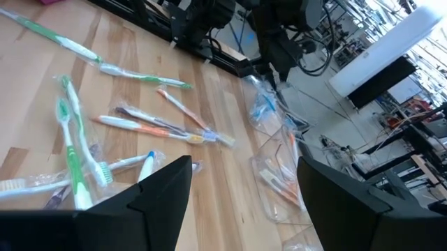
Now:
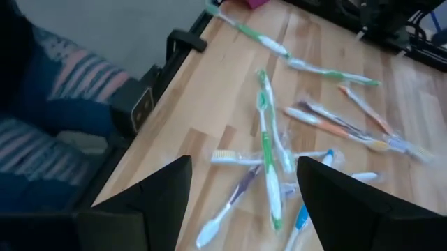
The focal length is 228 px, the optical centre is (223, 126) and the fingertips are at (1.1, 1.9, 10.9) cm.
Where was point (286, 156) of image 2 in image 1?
[99, 169]
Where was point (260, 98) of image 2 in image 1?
[59, 109]
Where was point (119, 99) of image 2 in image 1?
out of view
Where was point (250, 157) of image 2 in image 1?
[53, 179]
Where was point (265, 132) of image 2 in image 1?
[70, 147]
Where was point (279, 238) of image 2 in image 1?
out of view
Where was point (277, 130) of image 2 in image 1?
[86, 141]
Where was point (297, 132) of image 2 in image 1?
[116, 140]
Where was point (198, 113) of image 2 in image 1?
out of view
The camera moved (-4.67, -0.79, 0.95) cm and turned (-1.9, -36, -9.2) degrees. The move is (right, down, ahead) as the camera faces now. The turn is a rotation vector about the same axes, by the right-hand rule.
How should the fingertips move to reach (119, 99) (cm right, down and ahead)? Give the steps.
Match in image 1: out of view, so can't triangulate
Estimated depth: about 23.4 cm
Right of the camera = (x - centre x) * depth / focal length = (119 - 223) * 23.4 / 228 = -10.7 cm
Down from the camera = (y - centre y) * depth / focal length = (99 - 126) * 23.4 / 228 = -2.8 cm
Offset = (right, down, depth) - fingertips = (-10.7, -2.8, 23.4) - (1.1, 1.9, 10.9) = (-11.8, -4.7, 12.5) cm
Between the fingers? no
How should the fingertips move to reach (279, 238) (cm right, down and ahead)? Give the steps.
Match in image 1: out of view, so can't triangulate
Estimated depth: about 25.7 cm
Right of the camera: about 6.4 cm
Down from the camera: about 12.8 cm
Offset = (right, down, depth) - fingertips = (6.4, 12.8, 25.7) - (1.1, 1.9, 10.9) = (5.3, 10.9, 14.8) cm
Between the fingers? no
